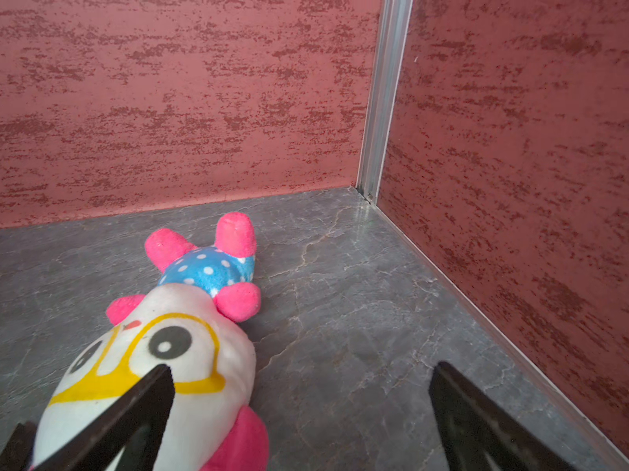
Of the two, the point at x=515, y=344 and the point at x=585, y=397, the one nearest the camera is the point at x=585, y=397.
As far as I can tell, the point at x=78, y=296 is 0.270 m from the camera.
In camera coordinates, the point at x=530, y=300 has a depth of 0.293 m.
In camera coordinates, the point at x=277, y=155 has a depth of 0.463 m.
Measured in 3D, the distance from the point at x=192, y=298 to the point at x=522, y=179 is 0.324 m.
Of the point at x=192, y=298 and the point at x=522, y=179, the more distant from the viewpoint is the point at x=522, y=179.
